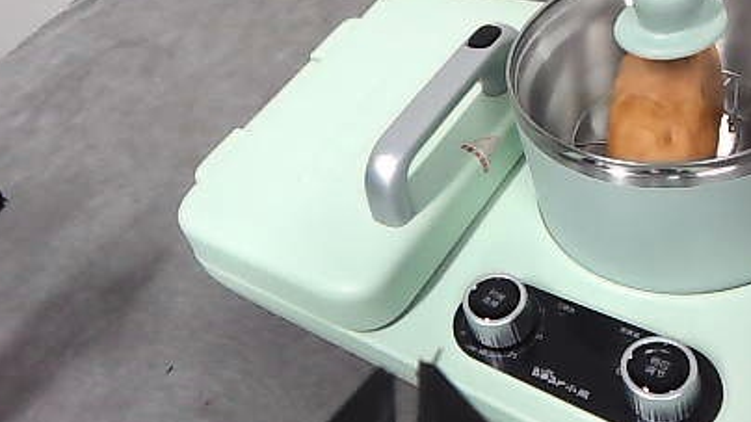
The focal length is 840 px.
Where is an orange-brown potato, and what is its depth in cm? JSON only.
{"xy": [666, 105], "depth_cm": 38.4}
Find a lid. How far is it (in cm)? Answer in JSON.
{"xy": [277, 220], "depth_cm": 47.9}
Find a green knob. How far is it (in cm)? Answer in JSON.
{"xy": [673, 21], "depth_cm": 36.9}
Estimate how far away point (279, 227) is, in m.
0.47
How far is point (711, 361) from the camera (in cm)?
38.3
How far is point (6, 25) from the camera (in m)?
1.60
